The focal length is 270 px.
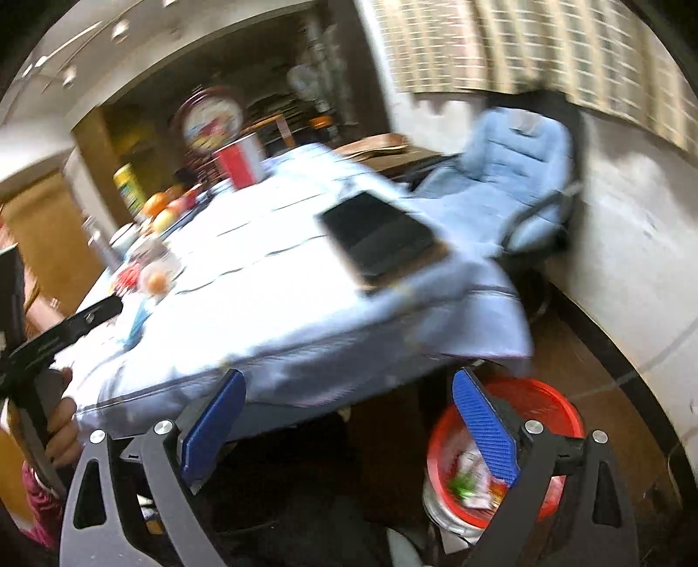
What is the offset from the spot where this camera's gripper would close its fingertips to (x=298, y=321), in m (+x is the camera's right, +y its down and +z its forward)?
(-0.043, -0.017, 0.081)

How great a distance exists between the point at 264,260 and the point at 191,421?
10.40 inches

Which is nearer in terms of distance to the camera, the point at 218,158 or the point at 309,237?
the point at 309,237

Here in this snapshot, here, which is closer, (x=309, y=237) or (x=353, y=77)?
(x=309, y=237)

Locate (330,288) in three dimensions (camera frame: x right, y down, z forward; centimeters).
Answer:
(-1.8, -0.8, 22.6)

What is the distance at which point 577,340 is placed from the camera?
2.640 feet

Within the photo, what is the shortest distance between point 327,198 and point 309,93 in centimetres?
258.2

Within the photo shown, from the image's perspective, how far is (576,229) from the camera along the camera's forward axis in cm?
67.5

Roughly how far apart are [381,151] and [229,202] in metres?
1.14

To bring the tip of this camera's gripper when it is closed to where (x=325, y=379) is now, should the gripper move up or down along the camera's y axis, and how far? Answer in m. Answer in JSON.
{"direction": "down", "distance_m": 0.032}

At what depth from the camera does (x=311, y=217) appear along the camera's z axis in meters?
0.36

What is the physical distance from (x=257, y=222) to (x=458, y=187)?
2.701 ft

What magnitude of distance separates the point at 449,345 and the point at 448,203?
2.575 feet

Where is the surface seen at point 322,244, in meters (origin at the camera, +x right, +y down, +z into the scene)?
(-0.033, -0.060, 0.299)

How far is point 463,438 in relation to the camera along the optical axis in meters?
0.35

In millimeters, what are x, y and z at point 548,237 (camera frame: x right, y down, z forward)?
(548, -168, 582)

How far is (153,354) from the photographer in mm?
228

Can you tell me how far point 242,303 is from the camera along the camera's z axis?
25.3cm

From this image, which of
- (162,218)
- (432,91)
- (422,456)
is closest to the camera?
(162,218)

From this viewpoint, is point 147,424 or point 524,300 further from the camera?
point 524,300

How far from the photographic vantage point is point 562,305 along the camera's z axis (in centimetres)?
86.8

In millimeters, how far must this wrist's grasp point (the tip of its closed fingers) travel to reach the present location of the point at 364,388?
120

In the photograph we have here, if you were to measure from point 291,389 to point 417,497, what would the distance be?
0.66 m

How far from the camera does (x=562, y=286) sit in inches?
33.41

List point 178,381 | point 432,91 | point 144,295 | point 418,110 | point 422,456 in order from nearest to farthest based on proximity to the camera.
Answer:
point 178,381, point 144,295, point 422,456, point 432,91, point 418,110

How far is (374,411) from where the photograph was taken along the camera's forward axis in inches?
33.07

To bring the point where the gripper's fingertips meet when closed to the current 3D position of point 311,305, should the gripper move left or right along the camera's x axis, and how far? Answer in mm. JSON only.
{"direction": "left", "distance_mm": 34}
